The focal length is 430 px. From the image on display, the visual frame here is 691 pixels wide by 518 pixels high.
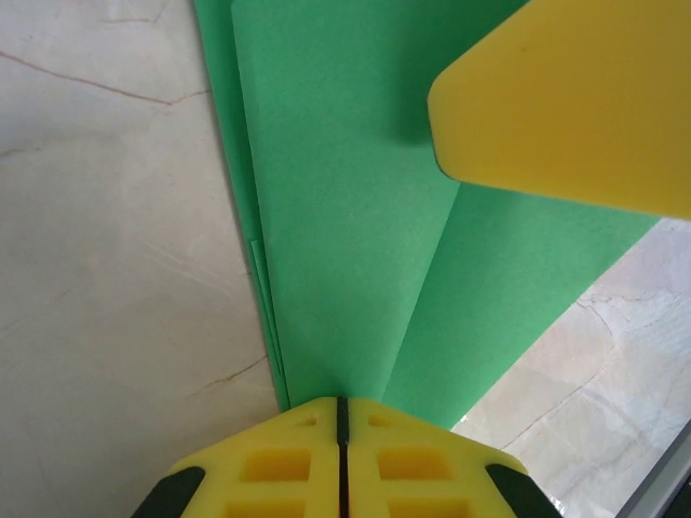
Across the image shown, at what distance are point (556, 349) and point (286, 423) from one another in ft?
0.39

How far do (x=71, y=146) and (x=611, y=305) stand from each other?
199 millimetres

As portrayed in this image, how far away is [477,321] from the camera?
100 millimetres

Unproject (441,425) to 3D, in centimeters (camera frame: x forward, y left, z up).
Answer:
(10.9, -2.6, -4.3)

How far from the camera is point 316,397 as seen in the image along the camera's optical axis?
0.294ft

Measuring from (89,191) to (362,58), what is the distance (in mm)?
50

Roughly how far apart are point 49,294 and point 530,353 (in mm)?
139

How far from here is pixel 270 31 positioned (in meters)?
0.07

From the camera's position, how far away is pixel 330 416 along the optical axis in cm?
7.9

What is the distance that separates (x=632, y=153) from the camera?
1.78 inches

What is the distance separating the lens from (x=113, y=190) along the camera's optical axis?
0.212 feet

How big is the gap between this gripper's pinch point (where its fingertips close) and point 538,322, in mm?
53

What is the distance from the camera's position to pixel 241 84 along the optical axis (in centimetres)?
7.1

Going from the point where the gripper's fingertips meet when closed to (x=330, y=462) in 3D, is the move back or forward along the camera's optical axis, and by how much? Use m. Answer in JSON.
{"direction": "back", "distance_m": 0.030}

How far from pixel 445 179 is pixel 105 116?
6.2 cm

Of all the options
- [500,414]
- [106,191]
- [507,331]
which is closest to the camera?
[106,191]

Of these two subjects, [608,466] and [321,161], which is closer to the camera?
[321,161]

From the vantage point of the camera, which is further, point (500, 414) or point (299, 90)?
point (500, 414)

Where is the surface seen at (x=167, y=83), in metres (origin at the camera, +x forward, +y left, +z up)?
(0.067, 0.027, 0.028)

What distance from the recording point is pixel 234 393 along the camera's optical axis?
0.08 m

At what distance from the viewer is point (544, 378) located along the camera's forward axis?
6.03 inches

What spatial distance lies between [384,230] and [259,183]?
2.6cm

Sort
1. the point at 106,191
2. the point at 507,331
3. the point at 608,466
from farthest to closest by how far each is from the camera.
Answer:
1. the point at 608,466
2. the point at 507,331
3. the point at 106,191

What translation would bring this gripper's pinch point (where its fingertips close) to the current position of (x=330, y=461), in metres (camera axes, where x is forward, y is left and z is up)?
(-0.029, 0.002, 0.005)

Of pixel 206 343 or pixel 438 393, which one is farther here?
pixel 438 393

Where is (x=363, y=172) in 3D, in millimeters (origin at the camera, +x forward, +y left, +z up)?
(80, -5, 17)

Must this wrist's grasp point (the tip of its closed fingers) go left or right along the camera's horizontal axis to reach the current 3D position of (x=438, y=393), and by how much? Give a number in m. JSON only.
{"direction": "right", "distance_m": 0.024}
